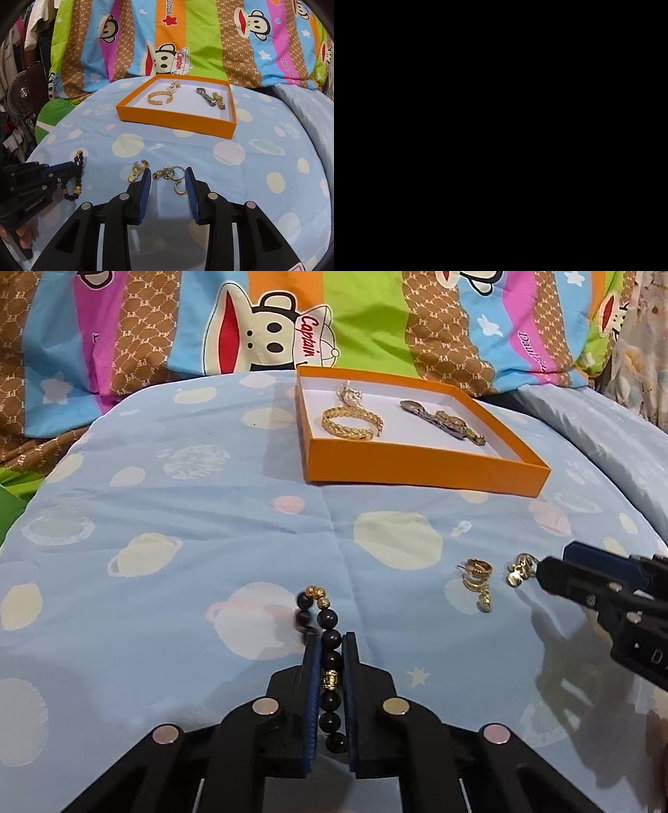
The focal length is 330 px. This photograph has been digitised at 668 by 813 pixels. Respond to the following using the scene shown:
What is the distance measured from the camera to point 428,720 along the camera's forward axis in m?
0.06

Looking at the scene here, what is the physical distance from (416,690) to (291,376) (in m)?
0.39

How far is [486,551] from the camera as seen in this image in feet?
0.63

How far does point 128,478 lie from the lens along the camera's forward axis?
0.679 feet

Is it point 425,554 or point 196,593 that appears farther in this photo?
point 425,554

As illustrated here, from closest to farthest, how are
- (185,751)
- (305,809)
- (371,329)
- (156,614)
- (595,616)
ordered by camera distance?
1. (185,751)
2. (305,809)
3. (156,614)
4. (595,616)
5. (371,329)

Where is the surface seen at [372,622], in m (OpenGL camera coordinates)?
(0.018, -0.038, -0.149)

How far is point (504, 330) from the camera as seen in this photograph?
0.53 metres

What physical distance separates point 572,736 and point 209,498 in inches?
9.87

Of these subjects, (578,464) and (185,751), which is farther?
(578,464)

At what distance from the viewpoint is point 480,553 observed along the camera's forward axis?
19.1 centimetres

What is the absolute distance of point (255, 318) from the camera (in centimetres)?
39.2

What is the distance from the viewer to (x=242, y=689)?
11.8 cm

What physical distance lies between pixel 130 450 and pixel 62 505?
79 mm

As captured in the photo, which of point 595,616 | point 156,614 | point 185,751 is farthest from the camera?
point 595,616

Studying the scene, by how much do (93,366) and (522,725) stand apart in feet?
2.20

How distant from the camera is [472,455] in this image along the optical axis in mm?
216

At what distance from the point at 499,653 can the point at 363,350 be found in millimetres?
511

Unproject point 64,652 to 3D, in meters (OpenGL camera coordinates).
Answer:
(-0.129, -0.051, -0.111)

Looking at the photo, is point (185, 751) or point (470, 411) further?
point (470, 411)

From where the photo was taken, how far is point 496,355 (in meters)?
0.50

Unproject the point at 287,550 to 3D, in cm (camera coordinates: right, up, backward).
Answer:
(-2.5, -0.4, -17.6)

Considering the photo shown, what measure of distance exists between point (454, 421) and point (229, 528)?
0.918 ft
